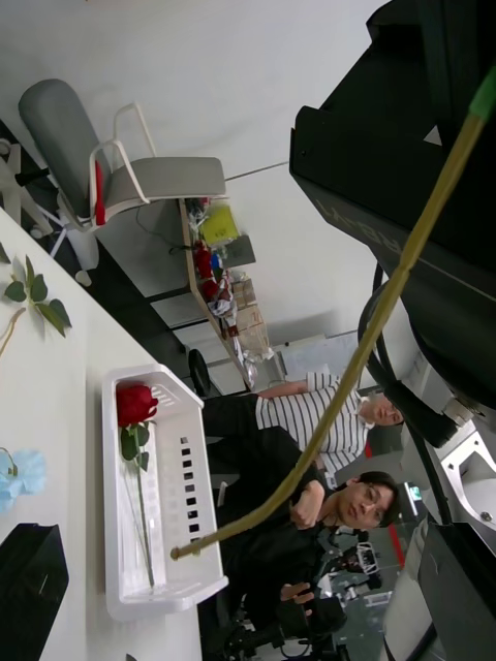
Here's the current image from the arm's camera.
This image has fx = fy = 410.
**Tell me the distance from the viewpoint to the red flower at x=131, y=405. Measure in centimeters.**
It's about 67.6 cm away.

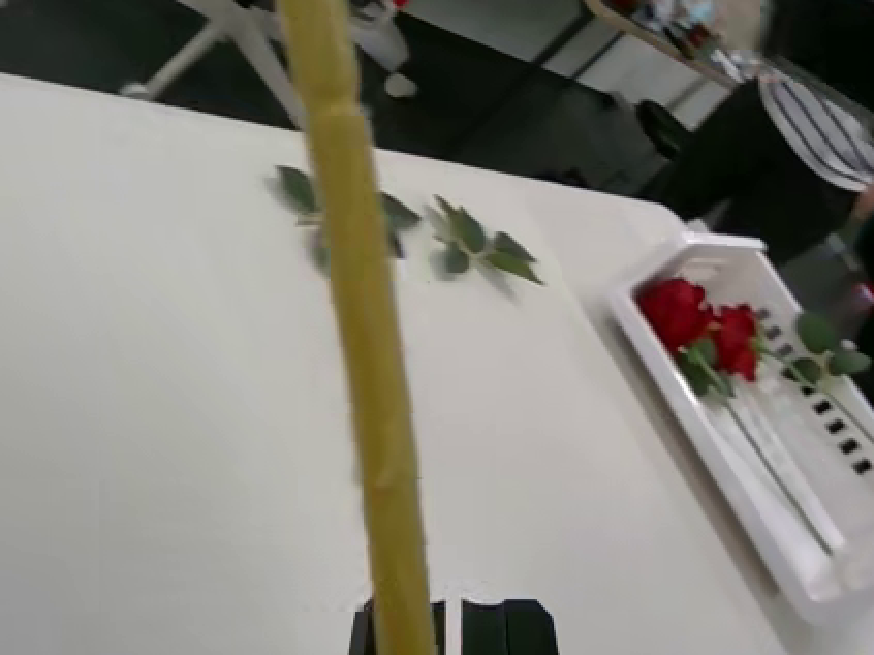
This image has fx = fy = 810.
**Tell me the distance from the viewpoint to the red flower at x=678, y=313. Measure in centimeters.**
It's about 81.1 cm away.

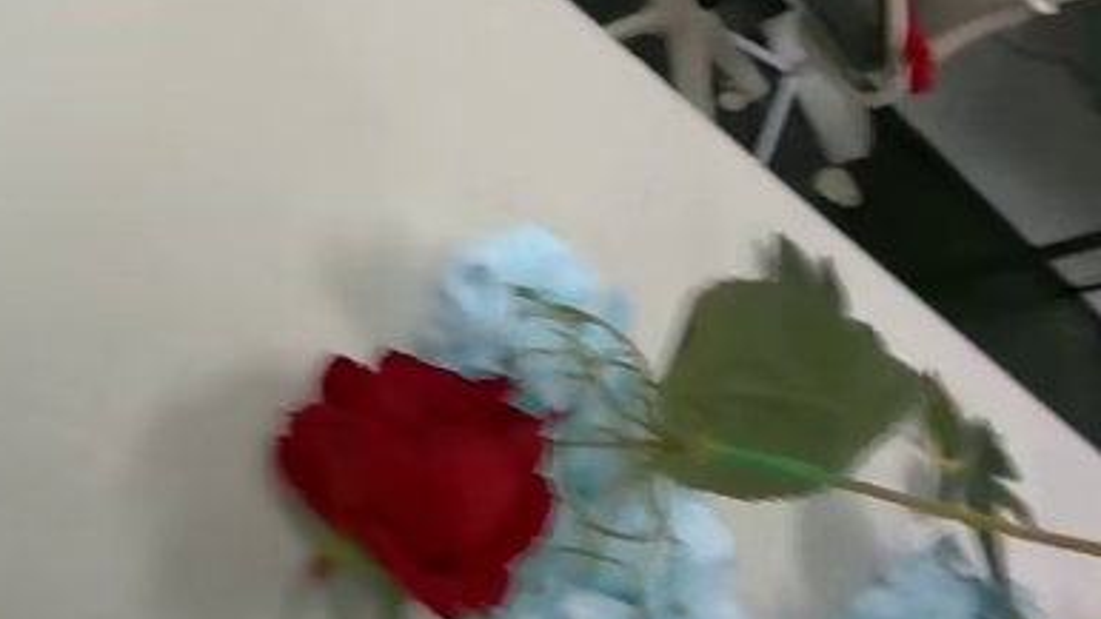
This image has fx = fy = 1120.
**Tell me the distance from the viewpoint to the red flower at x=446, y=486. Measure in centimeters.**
It's about 30.9 cm away.

